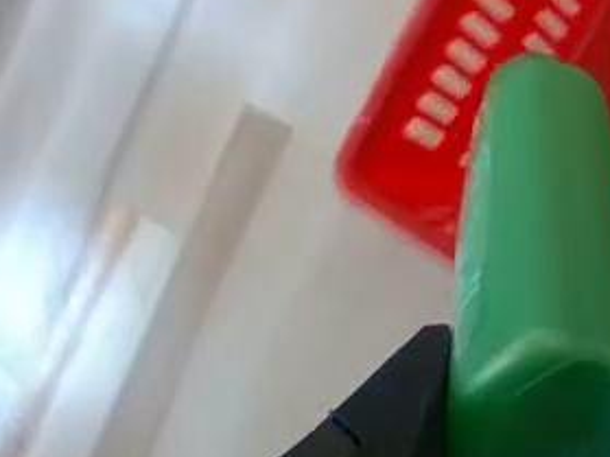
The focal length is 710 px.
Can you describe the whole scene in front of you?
You are looking at a pale, blurry surface with light and brownish-grey diagonal bands on the left. A red plastic basket with rows of slots sits at the upper right, partly out of view. A rounded, glossy green object fills much of the right side in front of it, next to a dark piece at the bottom that is probably part of your gripper.

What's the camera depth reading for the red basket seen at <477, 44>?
18.7 centimeters

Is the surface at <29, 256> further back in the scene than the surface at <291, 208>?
Yes

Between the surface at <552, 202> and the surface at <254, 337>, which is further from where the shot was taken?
The surface at <254, 337>

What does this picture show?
A smooth green object is seen very close up beside a dark gripper part, with a red slotted basket on a pale surface behind it.

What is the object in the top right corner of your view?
A red plastic basket with slots

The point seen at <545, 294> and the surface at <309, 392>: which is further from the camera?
The surface at <309, 392>

